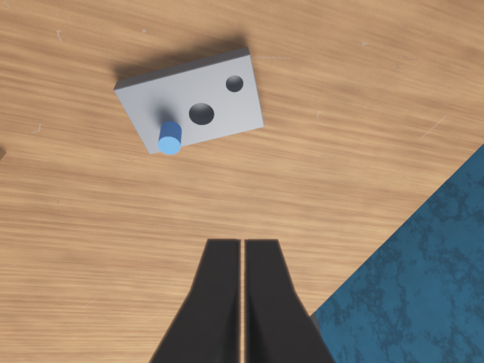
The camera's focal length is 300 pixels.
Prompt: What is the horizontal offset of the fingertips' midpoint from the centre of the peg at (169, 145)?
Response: 2 inches

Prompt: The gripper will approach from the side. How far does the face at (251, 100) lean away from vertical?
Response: 90 deg

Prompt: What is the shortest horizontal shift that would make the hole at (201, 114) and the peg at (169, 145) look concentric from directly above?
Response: 1 inch

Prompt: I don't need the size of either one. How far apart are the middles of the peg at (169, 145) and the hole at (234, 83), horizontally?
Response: 2 inches

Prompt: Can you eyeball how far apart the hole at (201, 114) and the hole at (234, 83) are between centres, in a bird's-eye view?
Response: 1 inch

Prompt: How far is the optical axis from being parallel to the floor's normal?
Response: 44 deg

